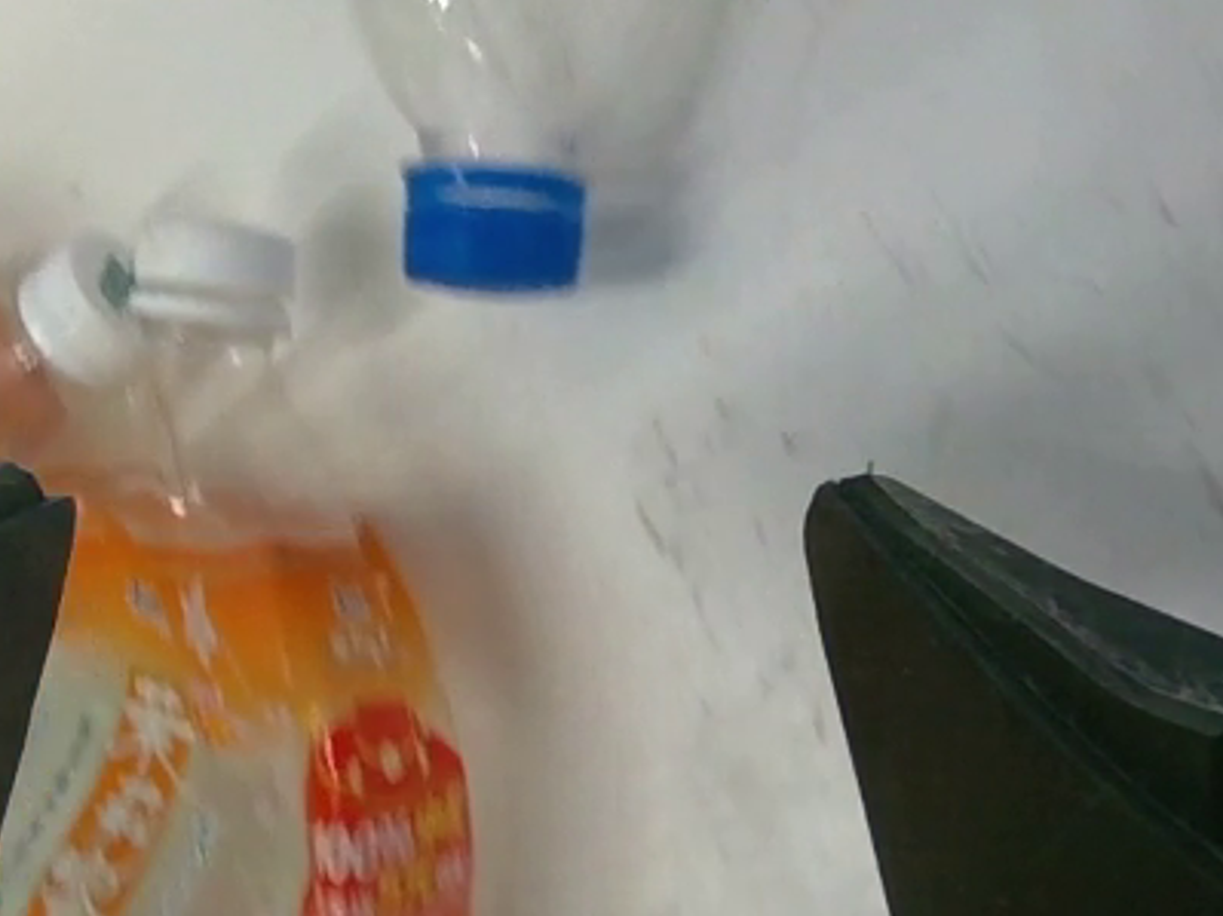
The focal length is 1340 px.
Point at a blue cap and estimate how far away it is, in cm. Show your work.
Pixel: (491, 212)
Endpoints: (406, 228), (583, 228)
Apparent size = 583 − 406 = 177 px
Real size ≈ 2.9 cm
Depth = focal length × real size / apparent size = 1340 × 2.9 / 177 = 22.0 cm
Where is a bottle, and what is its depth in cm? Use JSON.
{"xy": [228, 862], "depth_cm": 22.1}
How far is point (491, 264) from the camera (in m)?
0.21
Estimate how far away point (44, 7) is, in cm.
34.8
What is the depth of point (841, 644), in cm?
14.3
